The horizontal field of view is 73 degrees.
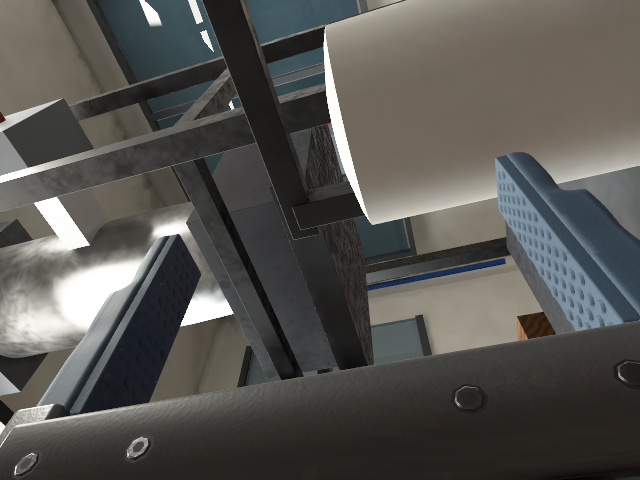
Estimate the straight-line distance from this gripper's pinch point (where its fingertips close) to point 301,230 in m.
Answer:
0.629

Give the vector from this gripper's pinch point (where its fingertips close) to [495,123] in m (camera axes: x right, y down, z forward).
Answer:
(0.125, -0.079, 0.168)

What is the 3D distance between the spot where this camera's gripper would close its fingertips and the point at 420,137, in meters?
0.203

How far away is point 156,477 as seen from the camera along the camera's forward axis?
2.47 inches

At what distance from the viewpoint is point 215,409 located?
7.0cm

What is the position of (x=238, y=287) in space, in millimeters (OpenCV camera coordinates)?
(-229, 133, 1222)

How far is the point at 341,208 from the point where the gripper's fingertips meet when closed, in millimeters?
597

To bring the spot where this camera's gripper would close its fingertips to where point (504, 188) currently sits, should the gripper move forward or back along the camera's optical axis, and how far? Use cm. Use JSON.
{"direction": "back", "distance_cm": 2.0}

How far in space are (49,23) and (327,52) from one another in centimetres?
369.1

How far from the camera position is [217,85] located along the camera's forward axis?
4.434ft

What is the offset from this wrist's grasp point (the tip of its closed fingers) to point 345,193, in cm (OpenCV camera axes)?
(3.8, -7.2, 58.1)

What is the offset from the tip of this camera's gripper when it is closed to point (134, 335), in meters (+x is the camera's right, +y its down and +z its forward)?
(-0.056, 0.033, -0.034)

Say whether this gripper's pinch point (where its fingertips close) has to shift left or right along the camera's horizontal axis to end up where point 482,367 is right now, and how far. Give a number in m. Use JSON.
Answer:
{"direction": "right", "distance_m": 0.018}

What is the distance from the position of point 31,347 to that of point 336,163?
148.7cm

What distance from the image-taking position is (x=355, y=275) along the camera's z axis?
5.599ft

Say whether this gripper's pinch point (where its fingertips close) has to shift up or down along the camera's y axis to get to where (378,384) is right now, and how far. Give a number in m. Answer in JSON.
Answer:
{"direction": "down", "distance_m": 0.028}

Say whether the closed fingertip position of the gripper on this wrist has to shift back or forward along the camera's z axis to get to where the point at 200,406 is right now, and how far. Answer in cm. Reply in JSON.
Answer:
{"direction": "back", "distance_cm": 8.3}

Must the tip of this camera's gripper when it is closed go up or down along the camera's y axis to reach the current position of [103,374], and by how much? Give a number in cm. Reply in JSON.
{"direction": "down", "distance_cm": 4.0}

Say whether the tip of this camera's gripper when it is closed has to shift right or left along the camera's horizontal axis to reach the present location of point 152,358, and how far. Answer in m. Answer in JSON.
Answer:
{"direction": "left", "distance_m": 0.054}

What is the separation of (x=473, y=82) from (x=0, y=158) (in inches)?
61.42
